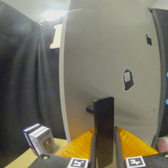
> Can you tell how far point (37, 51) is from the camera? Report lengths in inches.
39.0
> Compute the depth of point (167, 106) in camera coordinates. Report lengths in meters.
0.712
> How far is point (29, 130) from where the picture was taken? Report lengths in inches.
22.0
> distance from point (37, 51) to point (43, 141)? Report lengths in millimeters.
870
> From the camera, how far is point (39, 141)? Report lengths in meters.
0.530
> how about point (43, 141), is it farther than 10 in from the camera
yes
